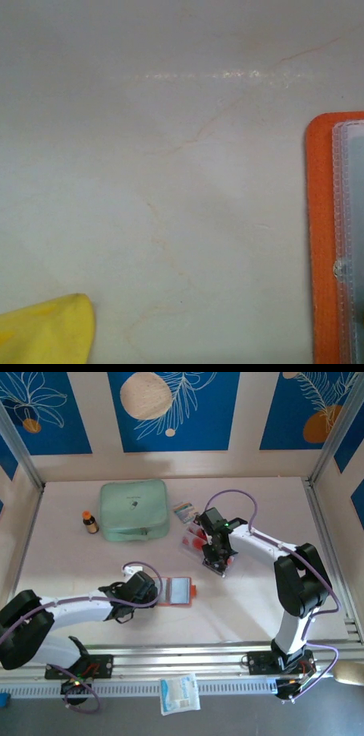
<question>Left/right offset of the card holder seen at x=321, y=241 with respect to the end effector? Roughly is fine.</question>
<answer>Right 3 cm</answer>
